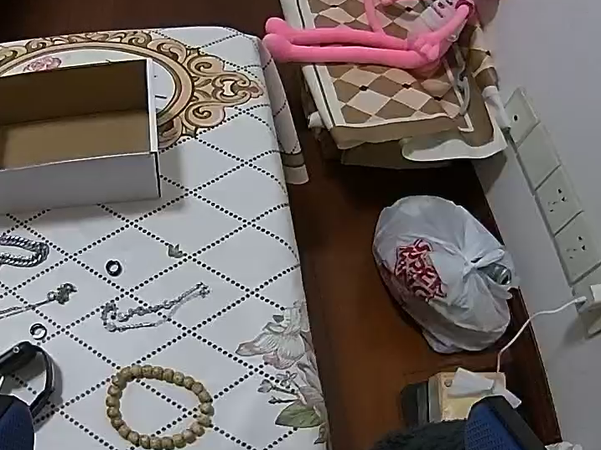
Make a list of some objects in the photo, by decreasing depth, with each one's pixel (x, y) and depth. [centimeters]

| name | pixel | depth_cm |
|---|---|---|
| power outlet | [523, 119] | 80.8 |
| power outlet | [537, 155] | 78.6 |
| white plastic bag | [435, 259] | 77.7 |
| power outlet | [558, 202] | 74.8 |
| silver necklace | [150, 315] | 42.7 |

